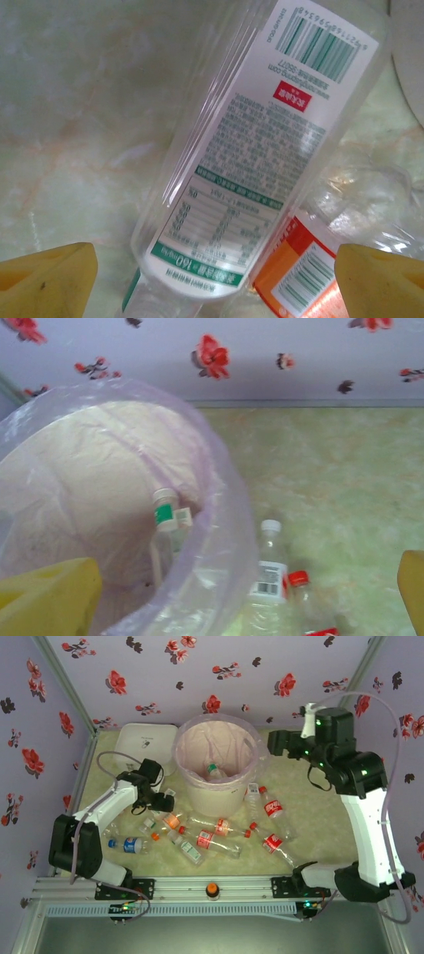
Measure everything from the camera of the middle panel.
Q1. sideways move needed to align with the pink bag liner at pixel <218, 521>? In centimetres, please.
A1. 2.0 centimetres left.

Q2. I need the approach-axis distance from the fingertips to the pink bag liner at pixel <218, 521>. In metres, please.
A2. 0.114 metres.

